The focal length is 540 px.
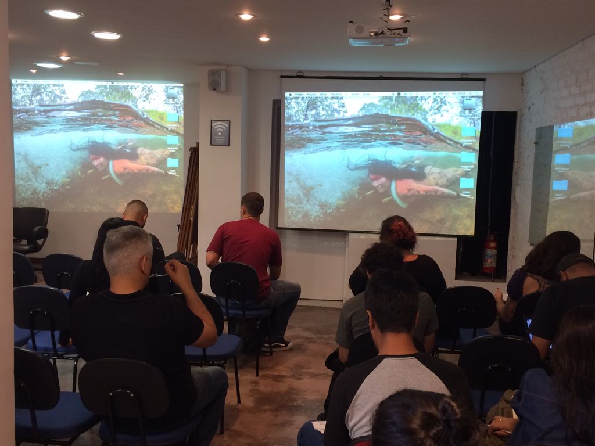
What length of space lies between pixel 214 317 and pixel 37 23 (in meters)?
2.88

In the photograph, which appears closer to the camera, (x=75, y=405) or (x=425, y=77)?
(x=75, y=405)

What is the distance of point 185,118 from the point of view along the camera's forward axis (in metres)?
7.51

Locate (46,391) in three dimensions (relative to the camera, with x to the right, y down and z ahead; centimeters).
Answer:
(-97, 65, 208)

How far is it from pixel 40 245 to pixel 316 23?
5275 millimetres

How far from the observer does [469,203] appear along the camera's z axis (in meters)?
6.14

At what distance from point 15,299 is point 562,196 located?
14.1 feet

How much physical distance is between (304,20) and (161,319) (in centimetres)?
266

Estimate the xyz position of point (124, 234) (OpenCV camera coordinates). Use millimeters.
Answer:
(-723, 47, 2254)

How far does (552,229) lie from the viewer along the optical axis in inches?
193

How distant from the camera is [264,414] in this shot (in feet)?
11.2

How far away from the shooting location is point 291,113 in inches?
249

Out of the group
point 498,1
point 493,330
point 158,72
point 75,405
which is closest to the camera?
point 75,405

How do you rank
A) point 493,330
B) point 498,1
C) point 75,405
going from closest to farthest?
1. point 75,405
2. point 498,1
3. point 493,330

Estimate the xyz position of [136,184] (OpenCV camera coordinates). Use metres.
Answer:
(-2.31, -0.55, 7.74)

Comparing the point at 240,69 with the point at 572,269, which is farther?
the point at 240,69

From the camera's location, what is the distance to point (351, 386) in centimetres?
163

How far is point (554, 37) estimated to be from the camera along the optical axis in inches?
168

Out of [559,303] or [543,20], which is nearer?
[559,303]

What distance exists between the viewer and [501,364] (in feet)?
8.01

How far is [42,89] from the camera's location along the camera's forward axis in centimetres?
763

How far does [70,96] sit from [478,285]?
6.05 meters

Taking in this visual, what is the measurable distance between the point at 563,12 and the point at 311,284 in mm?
3971
